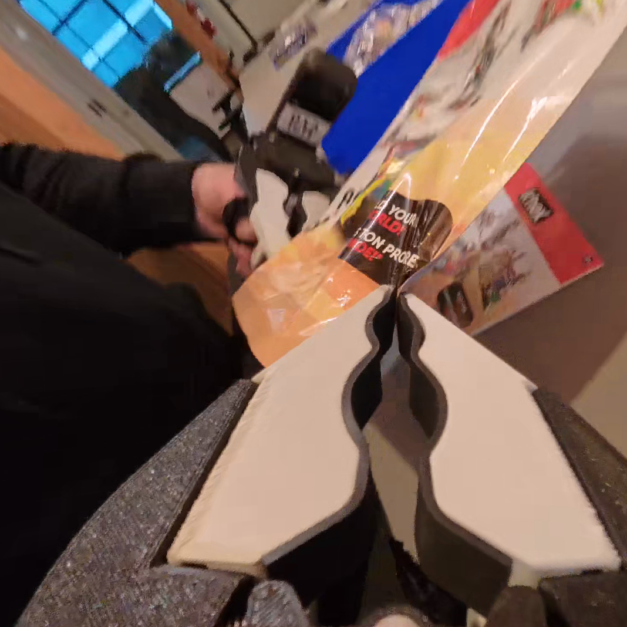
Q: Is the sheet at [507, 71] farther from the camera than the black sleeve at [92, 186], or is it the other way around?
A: The black sleeve is deeper.
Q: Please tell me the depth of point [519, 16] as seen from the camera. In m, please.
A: Approximately 0.183 m.
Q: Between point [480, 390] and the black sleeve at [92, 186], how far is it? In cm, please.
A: My estimate is 51.3 cm.
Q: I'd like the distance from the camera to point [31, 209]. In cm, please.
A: Depth: 36.9 cm.
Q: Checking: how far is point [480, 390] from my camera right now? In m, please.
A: It's roughly 0.088 m from the lens.
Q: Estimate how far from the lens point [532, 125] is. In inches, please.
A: Approximately 5.4 in.
